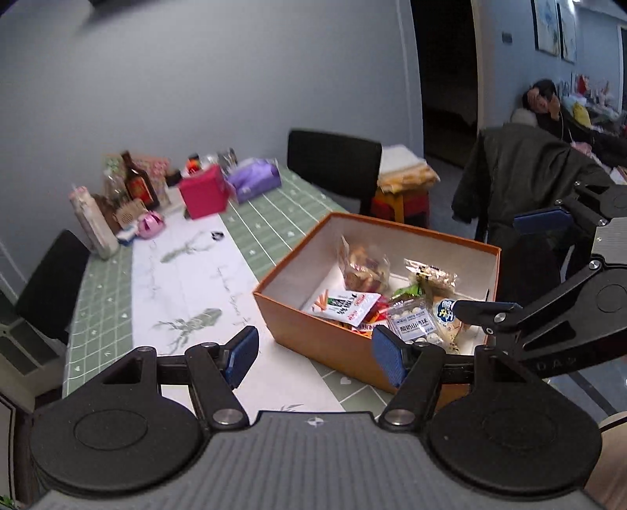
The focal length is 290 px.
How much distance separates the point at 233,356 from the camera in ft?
0.35

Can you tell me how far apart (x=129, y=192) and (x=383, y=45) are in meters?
1.28

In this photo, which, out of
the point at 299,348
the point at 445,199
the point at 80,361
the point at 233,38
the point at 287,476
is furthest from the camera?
the point at 445,199

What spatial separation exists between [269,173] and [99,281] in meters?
0.61

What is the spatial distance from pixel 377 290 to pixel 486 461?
17.17 inches

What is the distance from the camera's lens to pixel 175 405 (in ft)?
0.20

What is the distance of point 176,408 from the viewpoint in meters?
0.06

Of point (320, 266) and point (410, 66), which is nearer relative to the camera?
point (320, 266)

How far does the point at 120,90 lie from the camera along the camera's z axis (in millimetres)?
725

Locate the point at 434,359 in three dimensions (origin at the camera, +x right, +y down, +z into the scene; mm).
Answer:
(40, 33, 88)

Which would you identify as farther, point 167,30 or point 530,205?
point 167,30

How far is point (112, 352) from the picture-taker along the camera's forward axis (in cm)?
48.2

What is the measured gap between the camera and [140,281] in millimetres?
652

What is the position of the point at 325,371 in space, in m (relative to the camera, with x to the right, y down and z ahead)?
(0.016, 0.158, 0.404)

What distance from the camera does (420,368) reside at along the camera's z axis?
8.3cm

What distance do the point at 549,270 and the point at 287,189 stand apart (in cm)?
79.0

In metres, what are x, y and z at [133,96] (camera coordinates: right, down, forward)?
(-0.639, -0.583, 0.765)

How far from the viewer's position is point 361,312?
403 mm

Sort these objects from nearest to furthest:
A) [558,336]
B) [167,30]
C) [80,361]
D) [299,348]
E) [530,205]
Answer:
[558,336] → [299,348] → [80,361] → [530,205] → [167,30]

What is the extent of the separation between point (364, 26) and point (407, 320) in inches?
50.90

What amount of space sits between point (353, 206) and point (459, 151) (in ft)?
7.53

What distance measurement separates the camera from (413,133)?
4.684 ft

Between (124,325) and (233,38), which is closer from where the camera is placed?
(124,325)
